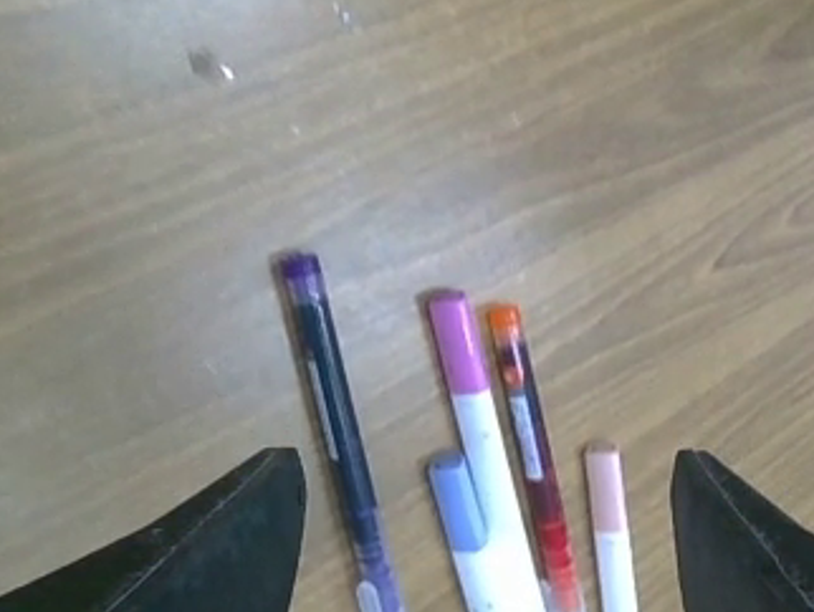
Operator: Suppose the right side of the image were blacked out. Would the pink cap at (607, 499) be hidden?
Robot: Yes
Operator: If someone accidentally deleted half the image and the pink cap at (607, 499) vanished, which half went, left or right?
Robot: Right
